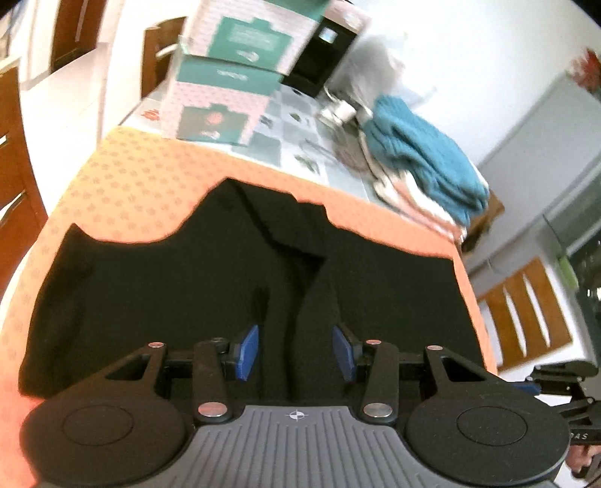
Along the viewing direction, how far away is point [300, 231]? Use a full sentence.
Answer:
The image puts point [300, 231] at a depth of 15.4 in.
what's the gap in depth from the orange tablecloth at [124, 176] to the black appliance at [323, 56]
Use a full sentence.
Answer:
In this image, the black appliance at [323, 56] is behind the orange tablecloth at [124, 176] by roughly 15.4 in.
Quick one: depth of point [372, 322]? Use a full sentence.
Answer:
Point [372, 322] has a depth from the camera of 14.6 in.
which one is more distant point [296, 249] or point [467, 205]
Use a full sentence.
Answer:
Measured from the camera, the farther of point [296, 249] and point [467, 205] is point [467, 205].
How much is the distance from the orange tablecloth at [124, 176] to the black appliance at [323, 56]? Use a full sentence.
Answer:
The straight-line distance between the orange tablecloth at [124, 176] and the black appliance at [323, 56] is 28.5 in.
Which has the lower depth value, point [424, 59] or point [102, 243]? Use a full sentence.
Answer:
Of point [424, 59] and point [102, 243], the camera is closer to point [102, 243].
